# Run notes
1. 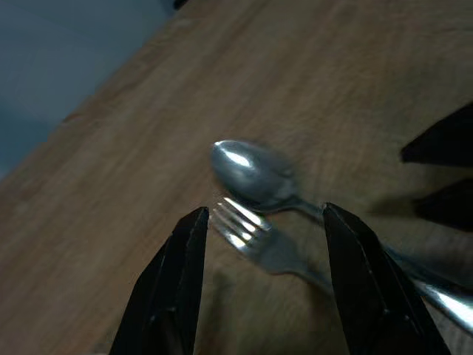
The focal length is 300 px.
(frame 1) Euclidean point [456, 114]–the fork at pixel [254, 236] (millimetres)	115
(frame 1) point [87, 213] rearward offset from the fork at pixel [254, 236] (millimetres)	68
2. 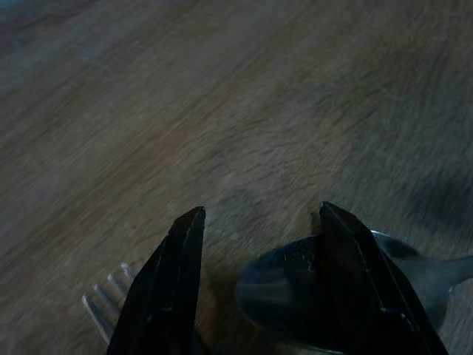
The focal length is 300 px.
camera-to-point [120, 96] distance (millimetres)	180
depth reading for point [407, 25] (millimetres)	176
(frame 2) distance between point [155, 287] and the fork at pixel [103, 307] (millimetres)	58
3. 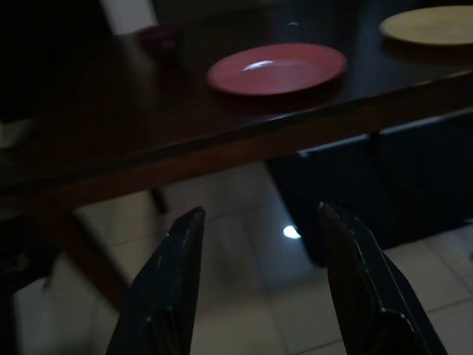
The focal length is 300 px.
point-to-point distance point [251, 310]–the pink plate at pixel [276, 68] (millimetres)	682
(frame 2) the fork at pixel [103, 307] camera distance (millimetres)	114
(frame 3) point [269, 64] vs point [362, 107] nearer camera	point [362, 107]
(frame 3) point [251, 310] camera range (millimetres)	874
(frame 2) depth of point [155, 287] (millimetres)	71
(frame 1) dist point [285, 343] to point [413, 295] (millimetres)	93
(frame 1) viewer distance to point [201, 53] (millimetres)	346
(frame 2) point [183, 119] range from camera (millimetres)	162
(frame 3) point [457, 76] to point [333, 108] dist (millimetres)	181
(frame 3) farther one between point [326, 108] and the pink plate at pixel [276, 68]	pink plate at pixel [276, 68]
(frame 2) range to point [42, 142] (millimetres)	169
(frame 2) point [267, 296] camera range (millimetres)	103
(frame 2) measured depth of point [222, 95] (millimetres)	167
